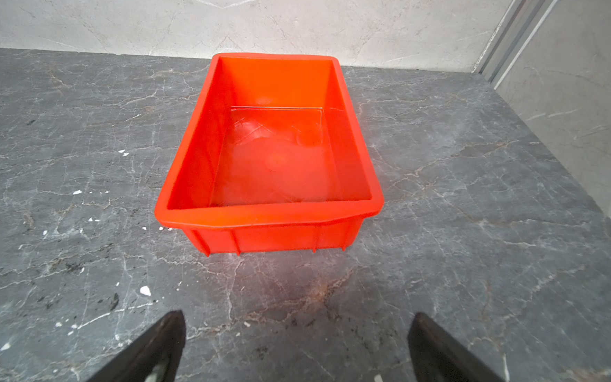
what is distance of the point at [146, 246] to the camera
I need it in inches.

That's 7.0 inches.

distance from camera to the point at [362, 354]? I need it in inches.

Roughly 5.7 inches.

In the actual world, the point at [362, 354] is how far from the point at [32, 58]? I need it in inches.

The distance is about 22.1 inches.

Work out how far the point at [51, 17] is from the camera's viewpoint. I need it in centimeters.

Its depth is about 35.5 centimeters.

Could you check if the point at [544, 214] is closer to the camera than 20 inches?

Yes

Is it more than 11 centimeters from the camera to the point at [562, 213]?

Yes

